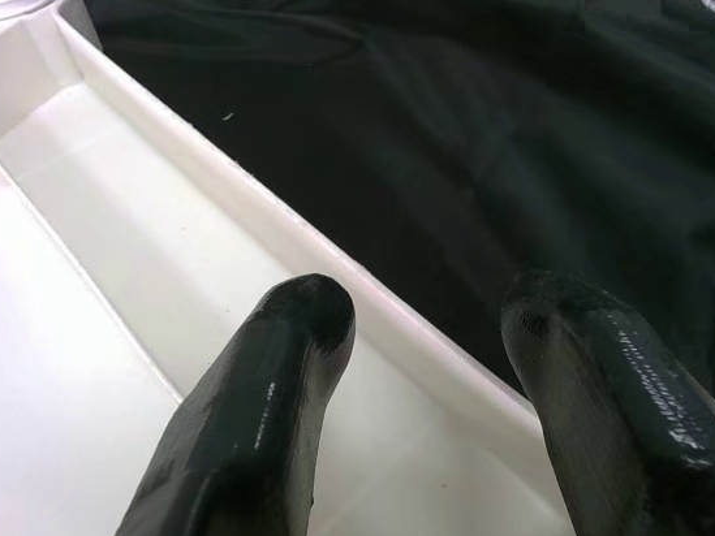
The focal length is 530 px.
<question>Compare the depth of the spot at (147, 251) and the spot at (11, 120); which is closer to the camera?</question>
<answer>The nearer one is the spot at (147, 251).</answer>
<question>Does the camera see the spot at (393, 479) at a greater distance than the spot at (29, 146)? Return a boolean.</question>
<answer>false</answer>
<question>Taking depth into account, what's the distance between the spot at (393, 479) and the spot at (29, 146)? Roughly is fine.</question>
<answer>It comes to 8 inches.</answer>
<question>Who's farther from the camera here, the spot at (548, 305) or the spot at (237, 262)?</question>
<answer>I'd go with the spot at (237, 262).</answer>
